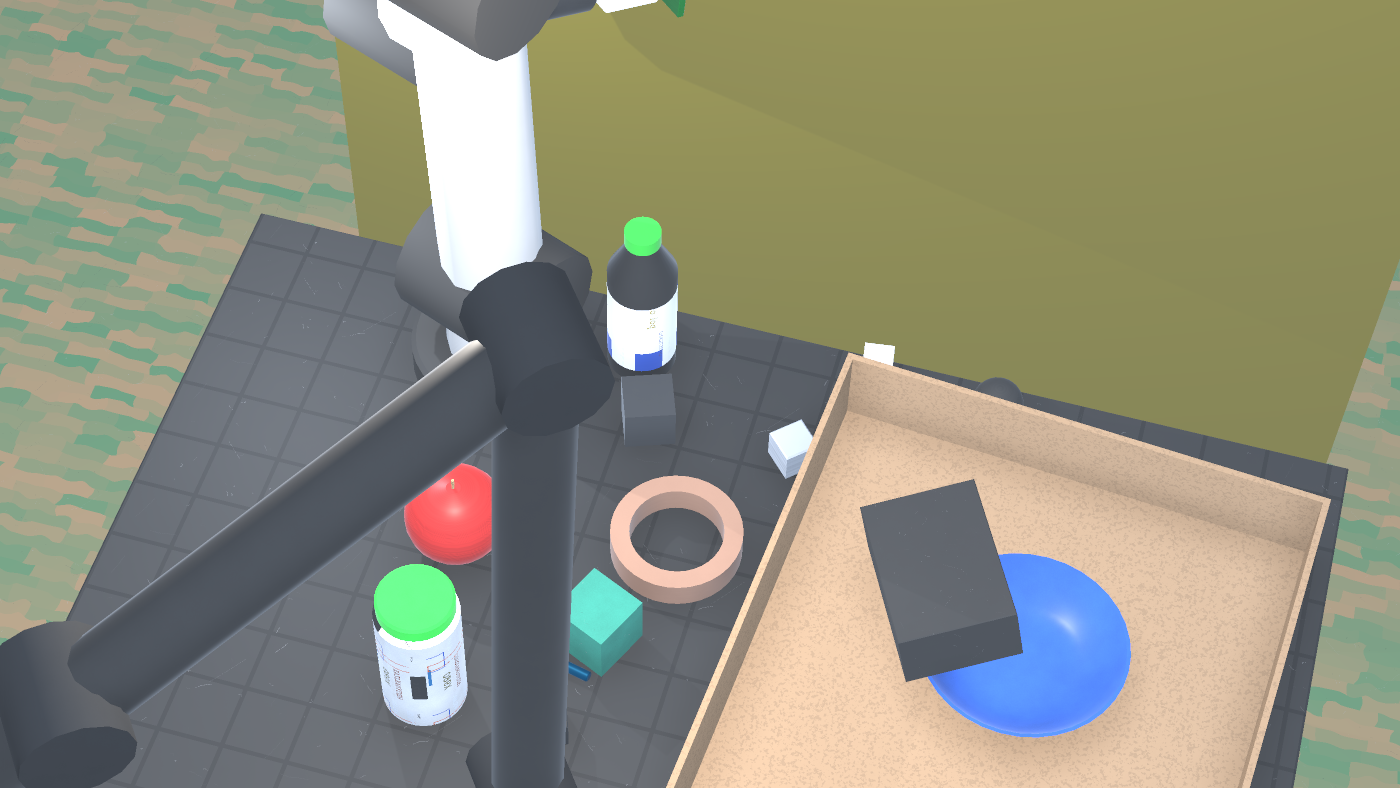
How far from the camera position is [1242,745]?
2166 mm

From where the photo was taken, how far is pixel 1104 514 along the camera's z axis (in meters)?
2.288

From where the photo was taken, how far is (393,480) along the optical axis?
4.948 ft

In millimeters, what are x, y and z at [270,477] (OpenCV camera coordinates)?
(-350, 68, 2295)

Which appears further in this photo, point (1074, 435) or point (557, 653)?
point (1074, 435)

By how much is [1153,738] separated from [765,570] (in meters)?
0.326

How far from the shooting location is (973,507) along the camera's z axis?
85.88 inches

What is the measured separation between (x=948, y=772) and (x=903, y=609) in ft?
0.433

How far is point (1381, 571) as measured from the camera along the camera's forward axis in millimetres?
3038

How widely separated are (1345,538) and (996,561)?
103.5 cm

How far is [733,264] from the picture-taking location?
2690 mm

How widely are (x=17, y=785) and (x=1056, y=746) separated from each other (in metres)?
0.895

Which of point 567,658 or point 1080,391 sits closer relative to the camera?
point 567,658

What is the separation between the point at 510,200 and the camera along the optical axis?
213.9cm

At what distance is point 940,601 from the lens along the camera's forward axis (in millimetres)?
2127

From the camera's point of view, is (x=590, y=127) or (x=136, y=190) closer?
(x=590, y=127)

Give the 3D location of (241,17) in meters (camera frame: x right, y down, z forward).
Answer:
(-0.566, -0.464, 3.474)

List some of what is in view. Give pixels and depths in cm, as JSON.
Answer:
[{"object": "cube", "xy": [789, 447], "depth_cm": 228.7}, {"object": "bottle", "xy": [642, 302], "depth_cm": 227.1}]
